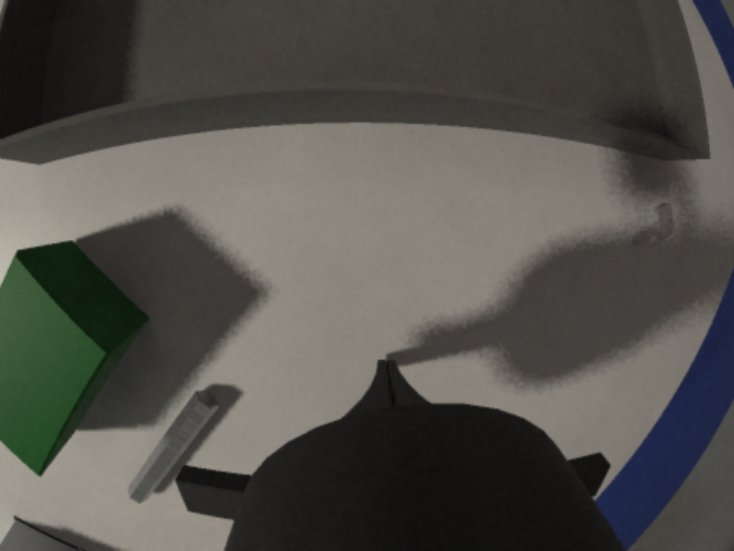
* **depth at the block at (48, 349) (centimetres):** 6.6
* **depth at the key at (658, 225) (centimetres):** 15.0
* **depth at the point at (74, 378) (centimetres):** 6.9
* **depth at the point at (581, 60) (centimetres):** 12.2
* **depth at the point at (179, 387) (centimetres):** 10.9
